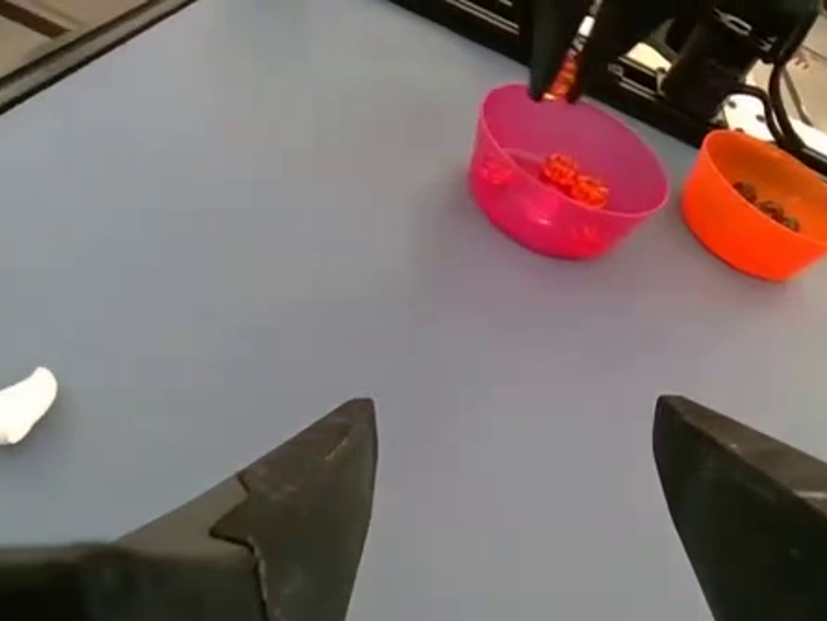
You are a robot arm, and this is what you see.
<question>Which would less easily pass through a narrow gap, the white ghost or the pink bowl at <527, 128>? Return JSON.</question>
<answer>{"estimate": "the pink bowl"}</answer>
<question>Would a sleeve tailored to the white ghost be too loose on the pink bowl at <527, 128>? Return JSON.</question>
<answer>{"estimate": "no"}</answer>
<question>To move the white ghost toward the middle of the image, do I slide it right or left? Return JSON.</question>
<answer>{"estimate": "right"}</answer>
